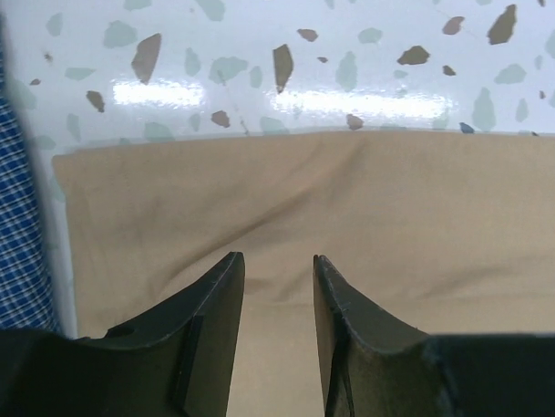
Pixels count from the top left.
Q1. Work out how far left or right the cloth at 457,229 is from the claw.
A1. Looks like 4.5 inches to the right.

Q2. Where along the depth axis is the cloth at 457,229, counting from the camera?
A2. The camera is 9.2 inches from the cloth at 457,229.

